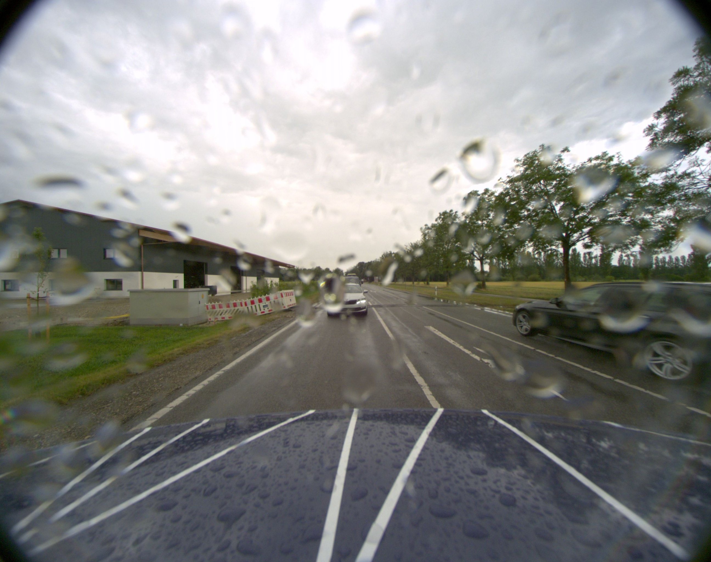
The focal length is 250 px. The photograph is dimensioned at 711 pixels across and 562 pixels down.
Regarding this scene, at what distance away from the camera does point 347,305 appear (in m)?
10.0

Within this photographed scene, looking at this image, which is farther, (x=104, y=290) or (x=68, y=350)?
(x=104, y=290)

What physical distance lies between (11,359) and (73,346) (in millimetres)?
1325

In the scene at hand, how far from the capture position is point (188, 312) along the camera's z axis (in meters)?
13.6

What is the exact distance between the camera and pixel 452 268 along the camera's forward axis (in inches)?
1832

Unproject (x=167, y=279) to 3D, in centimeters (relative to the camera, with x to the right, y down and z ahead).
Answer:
(-2423, -60, 3201)

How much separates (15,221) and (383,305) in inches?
1631

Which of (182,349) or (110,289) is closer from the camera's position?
(182,349)

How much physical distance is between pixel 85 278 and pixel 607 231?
48.8 metres

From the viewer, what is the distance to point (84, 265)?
1082 inches

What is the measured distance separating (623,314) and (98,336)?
15.8 meters

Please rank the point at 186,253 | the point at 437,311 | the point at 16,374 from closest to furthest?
the point at 16,374 < the point at 437,311 < the point at 186,253

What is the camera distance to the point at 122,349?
8298 millimetres

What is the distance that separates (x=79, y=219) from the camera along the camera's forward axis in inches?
1079

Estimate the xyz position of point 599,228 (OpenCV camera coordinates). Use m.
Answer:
(15.73, -3.54, 16.18)

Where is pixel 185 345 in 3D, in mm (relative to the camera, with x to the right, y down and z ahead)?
(-5465, 1964, 7957)

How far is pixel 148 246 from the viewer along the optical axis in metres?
29.0

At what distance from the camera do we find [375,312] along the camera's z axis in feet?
40.8

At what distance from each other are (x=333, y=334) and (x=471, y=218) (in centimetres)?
2676

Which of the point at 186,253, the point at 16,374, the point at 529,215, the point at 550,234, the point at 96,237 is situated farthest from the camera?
the point at 186,253

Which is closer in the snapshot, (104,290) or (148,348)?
(148,348)

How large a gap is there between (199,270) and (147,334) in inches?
2967

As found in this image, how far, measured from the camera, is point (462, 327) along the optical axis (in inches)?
329
